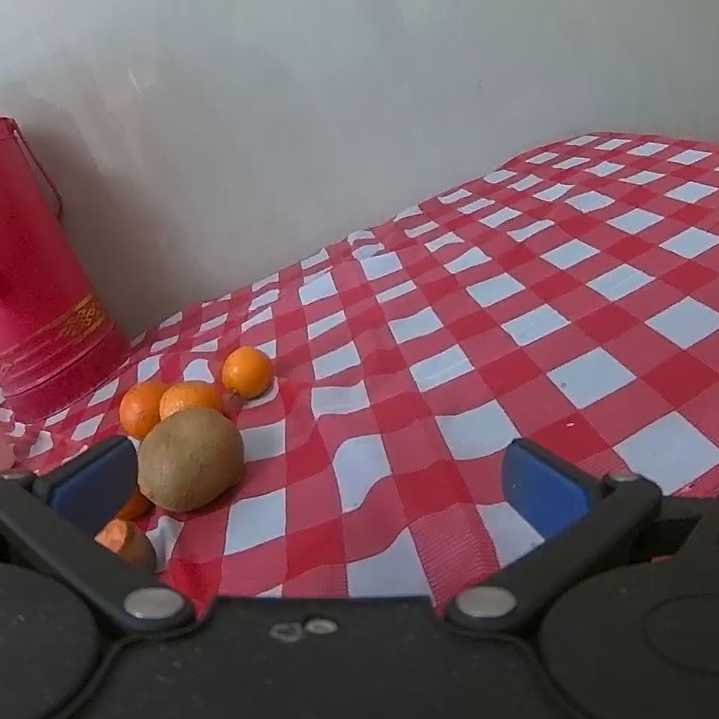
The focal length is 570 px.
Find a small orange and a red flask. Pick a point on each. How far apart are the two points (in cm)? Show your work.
Small orange: at (246, 370), depth ≈ 34.5 cm
Red flask: at (6, 268), depth ≈ 46.1 cm
Offset across the image ≈ 25.5 cm
Depth offset = 46.1 - 34.5 = 11.6 cm
Straight-line distance = √(offset across the image² + depth offset²) = √(25.5² + 11.6²) = 28.0 cm
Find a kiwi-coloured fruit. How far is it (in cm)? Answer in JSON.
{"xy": [191, 456], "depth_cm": 25.3}
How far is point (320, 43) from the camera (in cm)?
55.7
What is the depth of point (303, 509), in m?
0.234
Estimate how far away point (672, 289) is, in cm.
24.7
